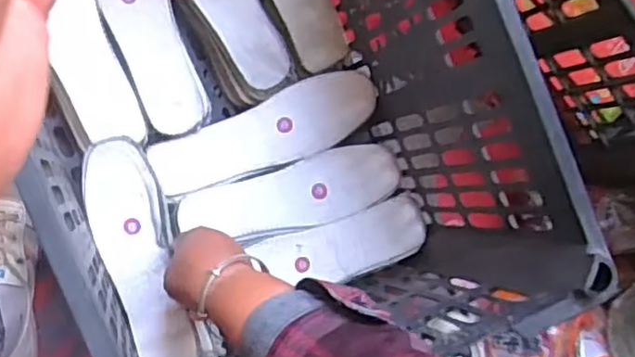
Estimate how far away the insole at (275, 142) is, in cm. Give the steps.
Opposite edges: (158, 182), (375, 87)
Physical size ≈ 23.4 cm
Size in pixels = √((375 - 158)² + (182 - 87)²) = 237 px
Focal length ≈ 650 px
Distance from the camera = focal length · physical size / size in pixels = 650 · 23.4 / 237 = 64.2 cm
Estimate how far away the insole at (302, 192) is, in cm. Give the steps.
Opposite edges: (179, 230), (396, 161)
Physical size ≈ 22.7 cm
Size in pixels = √((396 - 179)² + (230 - 161)²) = 228 px
Distance from the camera = focal length · physical size / size in pixels = 650 · 22.7 / 228 = 64.7 cm
